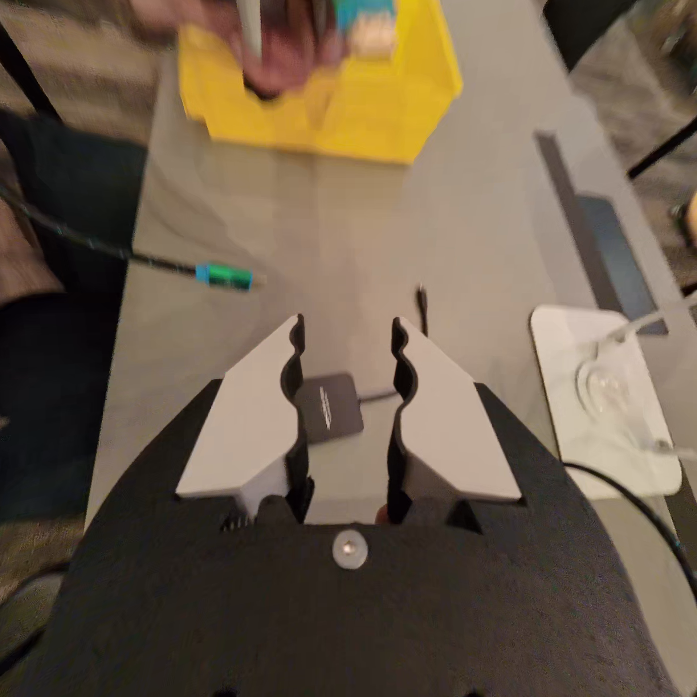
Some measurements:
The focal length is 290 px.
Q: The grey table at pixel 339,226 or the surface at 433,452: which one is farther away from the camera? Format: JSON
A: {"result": "grey table at pixel 339,226"}
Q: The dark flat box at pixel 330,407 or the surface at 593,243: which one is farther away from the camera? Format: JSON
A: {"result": "surface at 593,243"}
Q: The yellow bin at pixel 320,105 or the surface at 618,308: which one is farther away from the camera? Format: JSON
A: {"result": "surface at 618,308"}
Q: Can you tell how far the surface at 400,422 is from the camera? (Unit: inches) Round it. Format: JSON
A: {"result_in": 3}
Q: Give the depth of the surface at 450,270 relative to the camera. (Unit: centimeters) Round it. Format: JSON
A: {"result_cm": 37}
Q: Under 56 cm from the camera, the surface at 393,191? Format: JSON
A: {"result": true}
